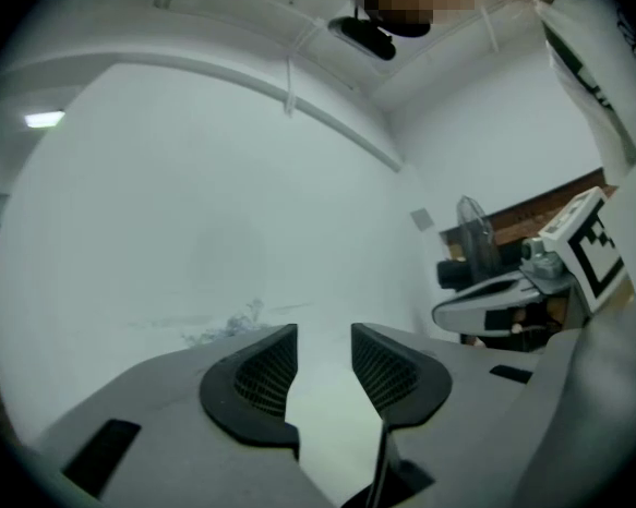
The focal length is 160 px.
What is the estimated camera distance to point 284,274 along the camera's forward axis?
0.504 meters

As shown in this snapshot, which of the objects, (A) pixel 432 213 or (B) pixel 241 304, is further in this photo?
(A) pixel 432 213

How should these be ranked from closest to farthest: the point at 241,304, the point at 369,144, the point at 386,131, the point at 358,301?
the point at 241,304 < the point at 358,301 < the point at 369,144 < the point at 386,131

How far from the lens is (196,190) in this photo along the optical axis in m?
0.386

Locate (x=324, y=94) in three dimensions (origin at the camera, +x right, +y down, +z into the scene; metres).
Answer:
(0.039, -1.147, 0.886)

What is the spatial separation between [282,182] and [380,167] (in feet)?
3.319

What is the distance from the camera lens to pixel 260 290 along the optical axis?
1.465 feet

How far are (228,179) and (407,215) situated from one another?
1.355 m

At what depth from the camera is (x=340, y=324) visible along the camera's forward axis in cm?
59.9

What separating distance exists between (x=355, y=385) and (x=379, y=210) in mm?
942

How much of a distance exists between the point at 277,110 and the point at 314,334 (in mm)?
1014

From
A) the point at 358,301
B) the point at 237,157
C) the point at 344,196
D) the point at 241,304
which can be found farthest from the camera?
the point at 344,196

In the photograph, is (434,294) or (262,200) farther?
(434,294)

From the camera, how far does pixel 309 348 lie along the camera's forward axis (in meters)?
0.496

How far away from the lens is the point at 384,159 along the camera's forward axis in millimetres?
1254

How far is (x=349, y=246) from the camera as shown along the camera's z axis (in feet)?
2.380

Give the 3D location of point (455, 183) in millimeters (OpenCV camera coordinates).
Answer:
(1235, -621, 1138)

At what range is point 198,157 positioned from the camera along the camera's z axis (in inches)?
15.63

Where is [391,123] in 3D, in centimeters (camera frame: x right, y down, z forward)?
(88.5, -158.3, 156.1)

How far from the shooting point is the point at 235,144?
0.484 metres

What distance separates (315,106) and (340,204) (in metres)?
0.654

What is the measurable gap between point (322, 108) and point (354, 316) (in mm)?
1173

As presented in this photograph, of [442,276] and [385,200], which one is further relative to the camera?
[385,200]
